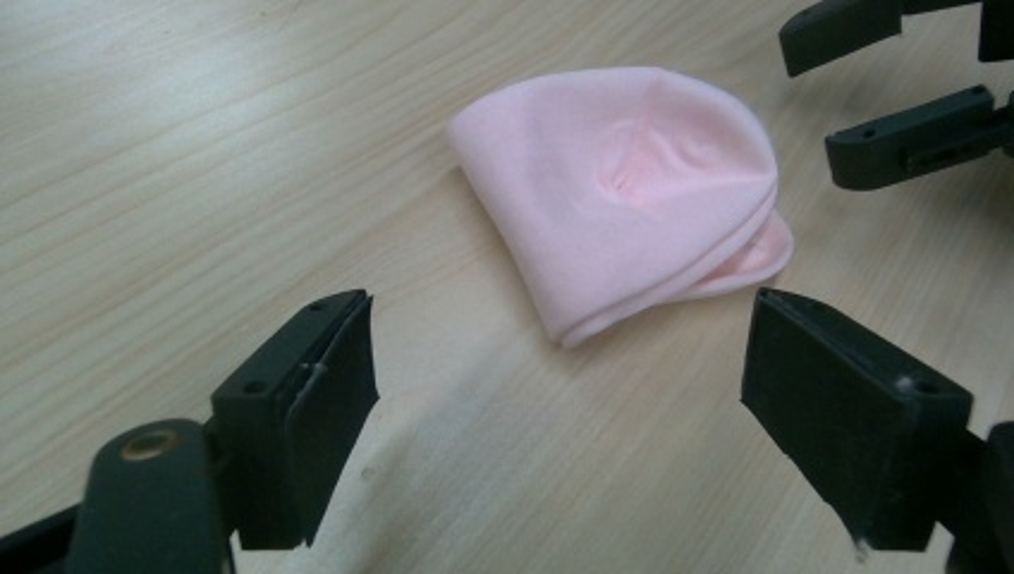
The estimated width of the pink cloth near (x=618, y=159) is 9cm.
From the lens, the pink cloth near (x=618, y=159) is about 17cm away.
